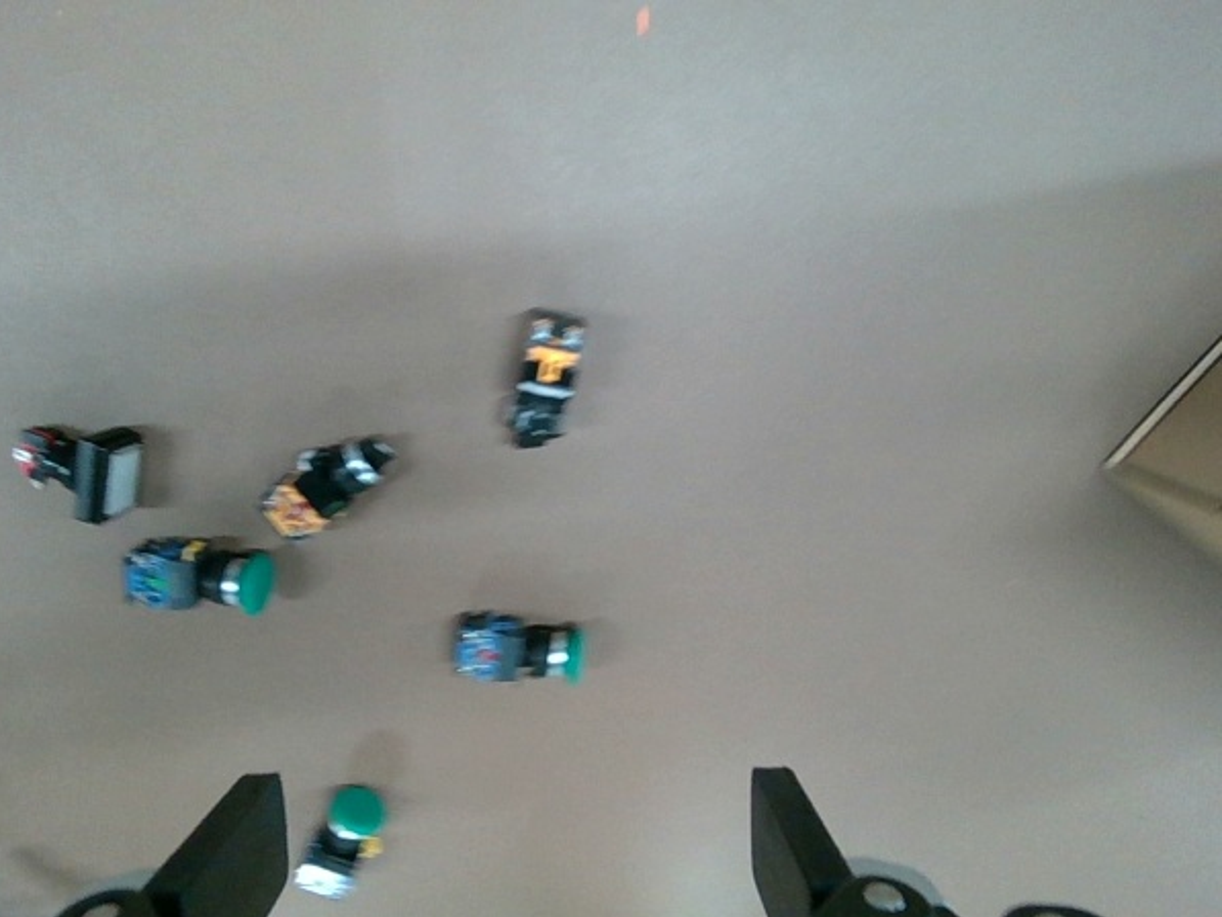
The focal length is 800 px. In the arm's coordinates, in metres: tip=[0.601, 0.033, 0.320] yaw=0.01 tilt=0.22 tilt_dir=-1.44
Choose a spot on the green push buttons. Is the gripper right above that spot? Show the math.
Green push buttons: at (518, 649)
Spot straight below the gripper: (531, 429)
Offset right in the picture ≈ -0.011 m
Offset up in the picture ≈ -0.141 m
Picture right, in the arm's axes = (cos(yaw), sin(yaw)) = (cos(0.01), sin(0.01)) = (1.000, 0.010)
Picture up, in the arm's axes = (-sin(yaw), cos(yaw)) = (-0.010, 1.000)
Move = offset right × picture right + offset up × picture up = -0.011 × (1.000, 0.010) + (-0.141) × (-0.010, 1.000) = (-0.010, -0.141) m
Target = tip + move = (0.601, 0.033) + (-0.010, -0.141) = (0.591, -0.108) m
Distance to move = √((-0.010)² + (-0.141)²) = 0.141 m
Lined up (within 0.02 m)? 0.141 ≥ 0.02, so no
